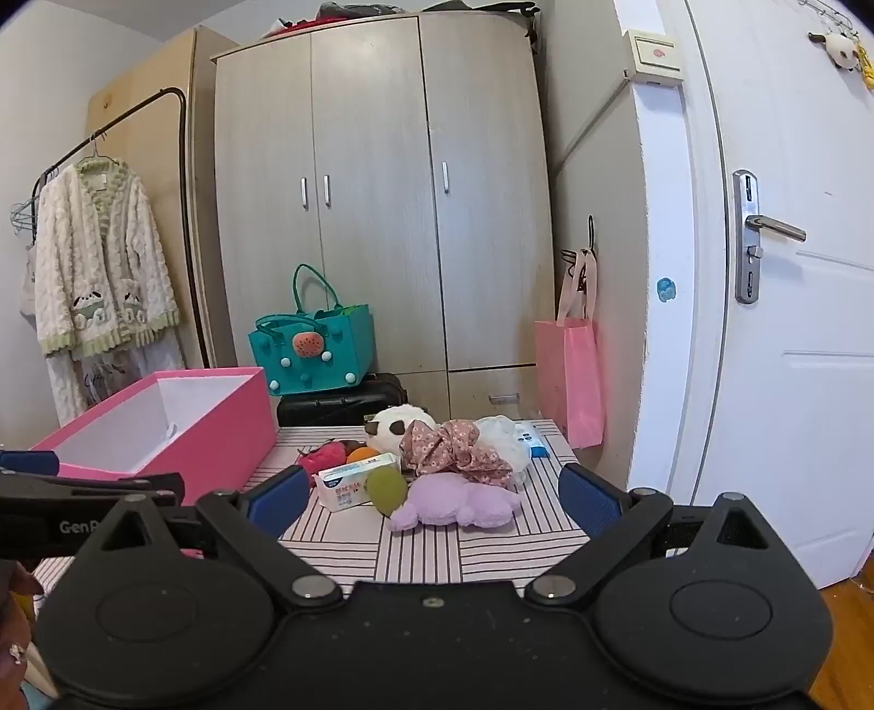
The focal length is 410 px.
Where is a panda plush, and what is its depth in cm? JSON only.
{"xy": [387, 427], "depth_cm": 44.1}
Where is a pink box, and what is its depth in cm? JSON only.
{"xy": [201, 425], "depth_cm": 36.0}
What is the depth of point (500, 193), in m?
1.129
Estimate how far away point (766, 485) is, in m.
0.611
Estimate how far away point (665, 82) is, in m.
0.437
